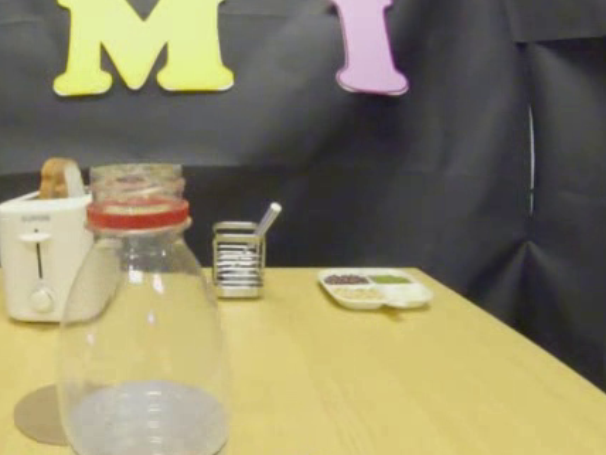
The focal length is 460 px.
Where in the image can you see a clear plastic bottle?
(145,390)

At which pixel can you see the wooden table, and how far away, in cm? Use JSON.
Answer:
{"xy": [462, 418], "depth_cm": 35.1}

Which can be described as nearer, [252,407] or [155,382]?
[155,382]

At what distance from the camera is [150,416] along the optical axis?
0.128m

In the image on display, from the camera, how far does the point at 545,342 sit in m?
0.932

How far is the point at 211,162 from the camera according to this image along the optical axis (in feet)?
2.785

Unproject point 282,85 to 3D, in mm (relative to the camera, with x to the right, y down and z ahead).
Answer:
(-24, -314, 867)

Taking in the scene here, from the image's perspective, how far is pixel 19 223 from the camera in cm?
47.5

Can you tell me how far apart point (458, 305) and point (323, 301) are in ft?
0.646

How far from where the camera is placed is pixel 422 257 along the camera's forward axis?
96.9 cm

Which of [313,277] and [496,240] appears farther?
[496,240]

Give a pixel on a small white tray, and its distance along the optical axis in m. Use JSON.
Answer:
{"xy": [374, 287], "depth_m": 0.642}

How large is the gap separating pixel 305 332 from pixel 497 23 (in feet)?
3.162

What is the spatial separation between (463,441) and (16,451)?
13.62 inches

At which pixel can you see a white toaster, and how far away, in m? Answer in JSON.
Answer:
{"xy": [44, 255], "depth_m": 0.487}

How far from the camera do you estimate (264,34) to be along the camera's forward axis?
860 mm

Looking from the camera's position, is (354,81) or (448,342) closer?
(448,342)

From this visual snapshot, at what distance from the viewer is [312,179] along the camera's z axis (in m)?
0.897

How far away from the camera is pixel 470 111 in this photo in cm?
95.0

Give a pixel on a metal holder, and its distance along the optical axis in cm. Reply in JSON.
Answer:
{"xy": [239, 258], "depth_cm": 63.2}

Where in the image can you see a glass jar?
(136, 180)

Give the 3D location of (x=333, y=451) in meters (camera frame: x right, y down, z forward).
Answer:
(0.032, 0.181, 0.302)

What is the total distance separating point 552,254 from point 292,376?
792mm
